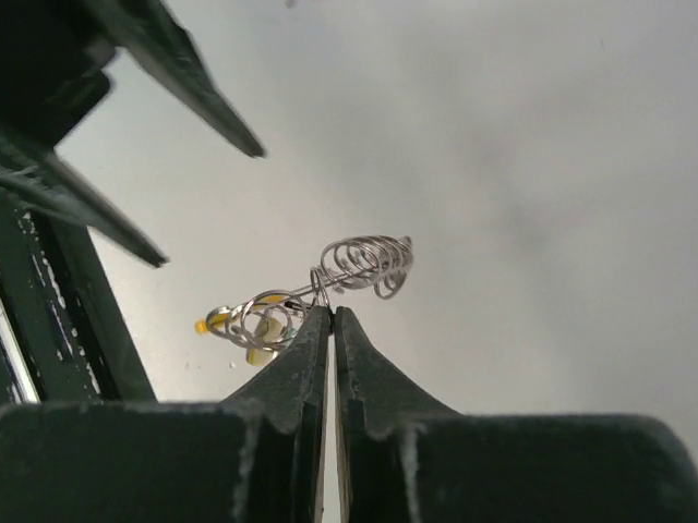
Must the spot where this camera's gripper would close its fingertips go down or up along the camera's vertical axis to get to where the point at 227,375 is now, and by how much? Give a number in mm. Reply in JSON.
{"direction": "down", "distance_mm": 81}

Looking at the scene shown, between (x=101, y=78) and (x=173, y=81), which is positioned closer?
(x=173, y=81)

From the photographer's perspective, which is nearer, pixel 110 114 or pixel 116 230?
pixel 116 230

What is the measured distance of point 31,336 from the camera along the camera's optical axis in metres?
0.390

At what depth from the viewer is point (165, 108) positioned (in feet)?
1.391

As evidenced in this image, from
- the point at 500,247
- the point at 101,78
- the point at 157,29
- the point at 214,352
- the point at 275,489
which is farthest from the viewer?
the point at 500,247

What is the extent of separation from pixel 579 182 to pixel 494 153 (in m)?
0.087

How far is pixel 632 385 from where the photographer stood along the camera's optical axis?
0.433 metres

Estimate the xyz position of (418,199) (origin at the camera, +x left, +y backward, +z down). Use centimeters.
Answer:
(-6.3, -43.5, -5.7)

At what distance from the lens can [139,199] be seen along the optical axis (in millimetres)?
413

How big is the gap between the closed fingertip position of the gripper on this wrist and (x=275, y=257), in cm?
27.6

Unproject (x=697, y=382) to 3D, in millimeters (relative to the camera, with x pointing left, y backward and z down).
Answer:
(-322, -438, 113)

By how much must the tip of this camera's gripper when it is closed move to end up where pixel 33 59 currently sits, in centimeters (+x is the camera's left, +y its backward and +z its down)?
(10.5, -1.1, -8.8)

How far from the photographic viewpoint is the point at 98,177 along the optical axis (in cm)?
41.2

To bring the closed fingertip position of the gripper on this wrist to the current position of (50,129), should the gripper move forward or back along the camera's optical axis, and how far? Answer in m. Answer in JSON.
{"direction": "forward", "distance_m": 0.028}

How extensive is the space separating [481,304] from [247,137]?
1.067 ft

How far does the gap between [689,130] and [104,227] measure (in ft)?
1.760

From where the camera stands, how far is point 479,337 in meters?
0.426

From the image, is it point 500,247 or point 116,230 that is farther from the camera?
point 500,247

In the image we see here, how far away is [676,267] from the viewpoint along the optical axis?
449 mm

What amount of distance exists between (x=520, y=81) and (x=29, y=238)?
47.5 cm

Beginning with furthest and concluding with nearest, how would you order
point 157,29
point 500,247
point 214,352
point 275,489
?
1. point 500,247
2. point 214,352
3. point 157,29
4. point 275,489

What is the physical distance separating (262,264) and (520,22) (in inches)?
13.65

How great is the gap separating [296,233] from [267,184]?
5.2 cm

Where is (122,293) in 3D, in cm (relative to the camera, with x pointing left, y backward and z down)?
(19.8, -40.3, 2.8)

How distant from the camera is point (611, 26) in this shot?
472mm

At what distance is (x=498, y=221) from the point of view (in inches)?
17.31
